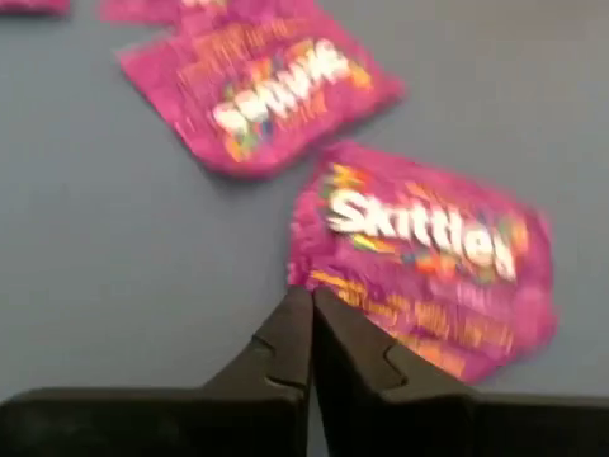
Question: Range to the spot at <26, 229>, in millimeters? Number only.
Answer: 117

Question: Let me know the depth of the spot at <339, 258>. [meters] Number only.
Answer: 0.119

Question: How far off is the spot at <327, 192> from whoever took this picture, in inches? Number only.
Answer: 5.0

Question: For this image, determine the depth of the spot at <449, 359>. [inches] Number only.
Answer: 4.5

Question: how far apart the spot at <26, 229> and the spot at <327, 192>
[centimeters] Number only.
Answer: 9.1

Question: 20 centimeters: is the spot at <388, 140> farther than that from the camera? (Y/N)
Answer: N

